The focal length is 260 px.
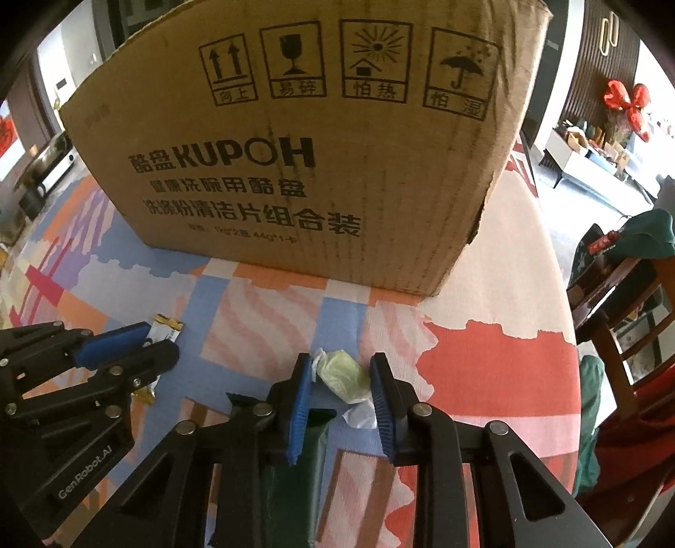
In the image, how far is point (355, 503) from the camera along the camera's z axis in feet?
0.300

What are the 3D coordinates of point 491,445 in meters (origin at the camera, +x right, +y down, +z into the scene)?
(0.043, 0.044, 0.055)

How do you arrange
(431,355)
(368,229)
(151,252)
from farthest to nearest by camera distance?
(151,252) > (431,355) > (368,229)

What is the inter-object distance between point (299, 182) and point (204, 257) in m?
0.114

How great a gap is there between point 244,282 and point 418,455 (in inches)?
5.33

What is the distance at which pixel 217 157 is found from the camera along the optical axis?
84 mm

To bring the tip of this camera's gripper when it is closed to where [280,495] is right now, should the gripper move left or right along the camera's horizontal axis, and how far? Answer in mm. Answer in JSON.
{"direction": "left", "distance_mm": 28}

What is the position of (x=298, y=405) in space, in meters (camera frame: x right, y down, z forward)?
(-0.014, 0.037, 0.078)

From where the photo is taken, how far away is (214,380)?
4.88 inches

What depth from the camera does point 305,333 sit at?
5.40 inches

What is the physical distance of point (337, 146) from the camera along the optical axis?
7.2 cm

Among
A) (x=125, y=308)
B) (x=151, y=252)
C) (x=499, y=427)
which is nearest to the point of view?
(x=499, y=427)

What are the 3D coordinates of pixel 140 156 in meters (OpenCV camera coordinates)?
(-0.097, -0.065, 0.085)

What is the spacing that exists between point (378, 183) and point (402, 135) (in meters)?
0.021

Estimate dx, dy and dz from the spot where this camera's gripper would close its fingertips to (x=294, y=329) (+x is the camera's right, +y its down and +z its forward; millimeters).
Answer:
(-27, -15, 9)

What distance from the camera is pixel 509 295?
14.3cm

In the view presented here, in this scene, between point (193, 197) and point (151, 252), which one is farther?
point (151, 252)

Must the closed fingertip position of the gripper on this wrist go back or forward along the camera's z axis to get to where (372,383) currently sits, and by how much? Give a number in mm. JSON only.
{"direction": "back", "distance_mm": 23}

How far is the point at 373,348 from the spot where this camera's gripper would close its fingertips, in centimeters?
1.7

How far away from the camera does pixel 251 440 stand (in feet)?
0.198

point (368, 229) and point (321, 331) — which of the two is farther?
point (321, 331)

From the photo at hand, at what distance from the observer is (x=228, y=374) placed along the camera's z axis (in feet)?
0.413

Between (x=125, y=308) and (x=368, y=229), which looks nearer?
(x=368, y=229)

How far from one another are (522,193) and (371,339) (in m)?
0.214

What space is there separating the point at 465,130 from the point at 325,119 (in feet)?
0.130

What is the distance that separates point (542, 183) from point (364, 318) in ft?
7.072

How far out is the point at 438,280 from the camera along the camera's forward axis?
124 mm
